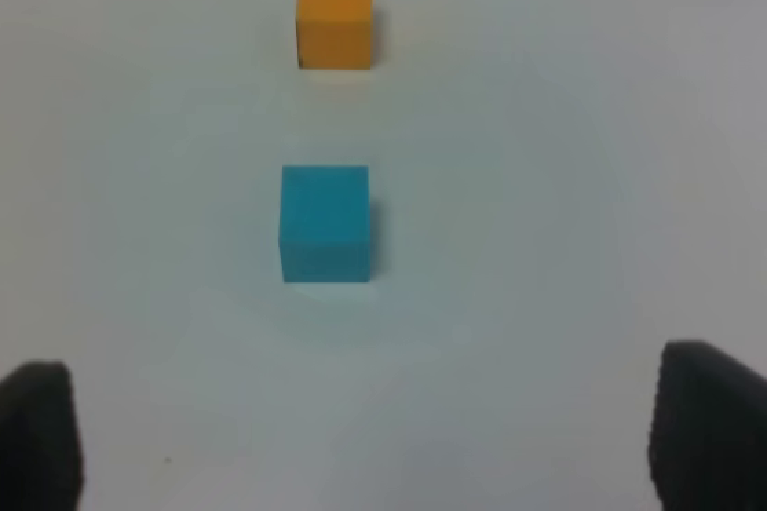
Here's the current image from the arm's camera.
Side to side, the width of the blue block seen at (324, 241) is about 40 mm.
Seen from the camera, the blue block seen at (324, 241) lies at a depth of 372 mm.
